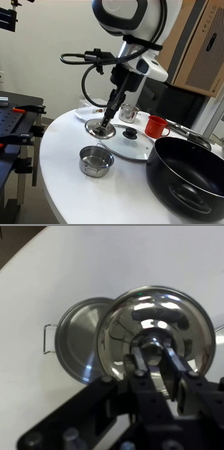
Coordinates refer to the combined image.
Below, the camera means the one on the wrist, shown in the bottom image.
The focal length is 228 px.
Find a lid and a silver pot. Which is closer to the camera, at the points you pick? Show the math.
Lid: pixel (153, 326), depth ≈ 18.1 cm
Silver pot: pixel (77, 340), depth ≈ 25.7 cm
Compare the depths: 18.1 < 25.7
Answer: lid
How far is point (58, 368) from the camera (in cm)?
29.6
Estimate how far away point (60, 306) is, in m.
0.280
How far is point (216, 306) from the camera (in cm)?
27.2
